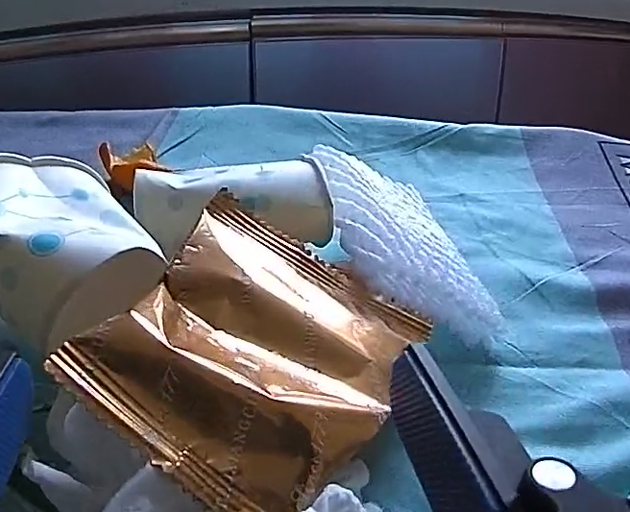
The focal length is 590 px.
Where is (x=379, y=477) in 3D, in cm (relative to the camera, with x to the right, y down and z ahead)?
(2.3, 7.3, 18.5)

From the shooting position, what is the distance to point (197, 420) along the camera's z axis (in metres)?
0.125

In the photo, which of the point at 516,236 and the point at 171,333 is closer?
the point at 171,333

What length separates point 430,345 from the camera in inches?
9.41

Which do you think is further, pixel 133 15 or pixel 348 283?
pixel 133 15

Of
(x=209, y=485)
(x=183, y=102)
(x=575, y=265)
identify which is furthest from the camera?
(x=183, y=102)

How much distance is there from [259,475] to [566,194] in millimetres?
303

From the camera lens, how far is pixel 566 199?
352 mm

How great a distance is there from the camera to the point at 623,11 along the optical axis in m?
0.747

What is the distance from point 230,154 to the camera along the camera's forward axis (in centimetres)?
38.1

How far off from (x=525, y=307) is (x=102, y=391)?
201mm

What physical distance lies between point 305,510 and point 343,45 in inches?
24.63

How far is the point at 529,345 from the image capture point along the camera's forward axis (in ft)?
0.791

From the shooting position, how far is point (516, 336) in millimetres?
245

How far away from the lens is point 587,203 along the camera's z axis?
349 mm

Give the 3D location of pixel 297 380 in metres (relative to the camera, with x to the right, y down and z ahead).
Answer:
(-0.004, 0.032, 0.148)

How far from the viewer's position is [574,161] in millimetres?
387

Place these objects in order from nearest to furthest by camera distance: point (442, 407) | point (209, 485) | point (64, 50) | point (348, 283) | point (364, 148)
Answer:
point (442, 407), point (209, 485), point (348, 283), point (364, 148), point (64, 50)

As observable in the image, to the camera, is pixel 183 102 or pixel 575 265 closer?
pixel 575 265

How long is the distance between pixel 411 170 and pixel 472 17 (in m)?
0.430

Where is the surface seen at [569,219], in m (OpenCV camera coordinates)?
(0.154, -0.019, 0.332)

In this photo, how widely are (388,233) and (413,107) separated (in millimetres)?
550

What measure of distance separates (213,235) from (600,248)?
22.9 cm
